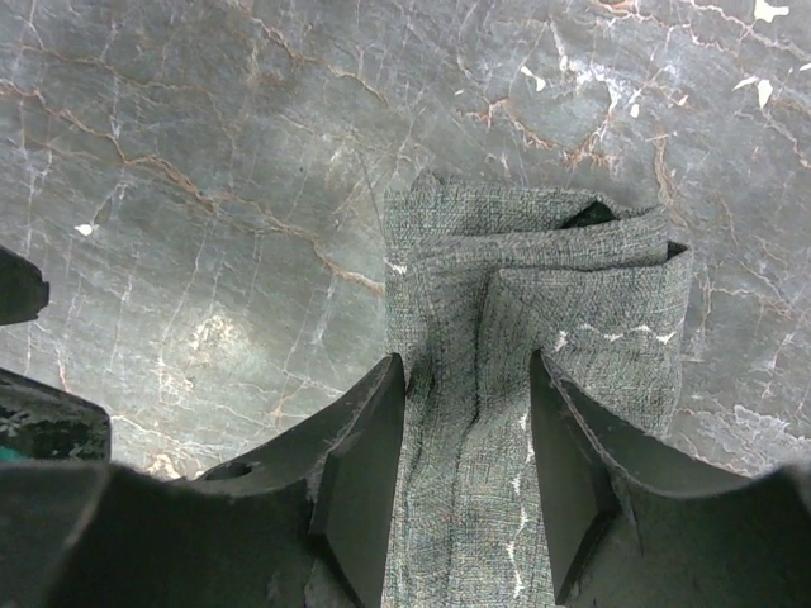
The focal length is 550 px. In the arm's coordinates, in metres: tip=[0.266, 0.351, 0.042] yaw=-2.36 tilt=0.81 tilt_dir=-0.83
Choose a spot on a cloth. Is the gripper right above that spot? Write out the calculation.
Cloth: pixel (510, 285)
Going straight down, the gripper lands at: (464, 355)
Error right in the picture: about 0.013 m
Error up in the picture: about 0.022 m
Picture right, in the arm's axes = (cos(yaw), sin(yaw)) = (cos(-2.36), sin(-2.36)) = (-0.710, -0.704)
Picture up, in the arm's axes = (-sin(yaw), cos(yaw)) = (0.704, -0.710)
Move = error right * picture right + error up * picture up = 0.013 * (-0.710, -0.704) + 0.022 * (0.704, -0.710) = (0.006, -0.025) m
New position = tip + move = (0.266, 0.351) + (0.006, -0.025) = (0.272, 0.326) m
Distance to move = sqrt(0.006^2 + (-0.025)^2) = 0.026 m
Lined up (within 0.02 m)? 0.026 >= 0.02, so no
